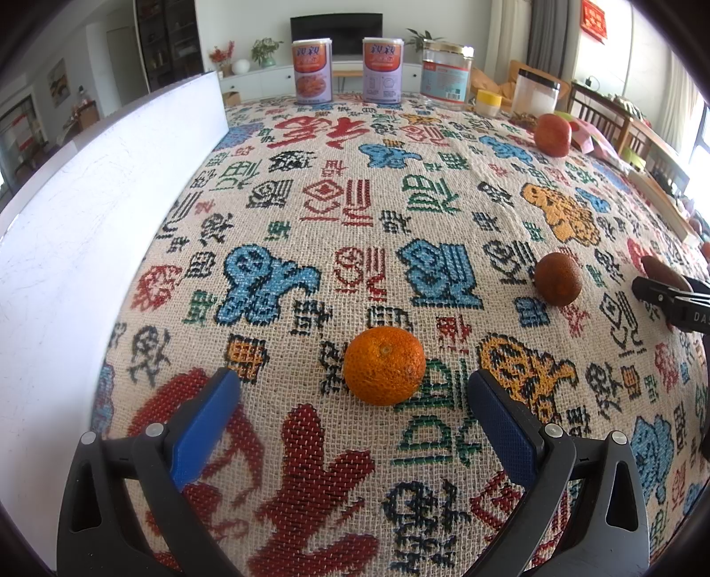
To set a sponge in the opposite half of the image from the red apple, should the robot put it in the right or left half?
left
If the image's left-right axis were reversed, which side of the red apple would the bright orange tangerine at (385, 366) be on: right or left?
right
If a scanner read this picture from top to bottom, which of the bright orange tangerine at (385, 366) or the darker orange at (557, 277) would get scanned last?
the bright orange tangerine
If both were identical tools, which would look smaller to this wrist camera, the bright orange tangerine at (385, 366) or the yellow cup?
the yellow cup
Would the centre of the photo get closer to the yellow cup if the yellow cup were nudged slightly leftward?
yes
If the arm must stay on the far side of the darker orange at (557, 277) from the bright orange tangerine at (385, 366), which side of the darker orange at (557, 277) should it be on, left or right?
right
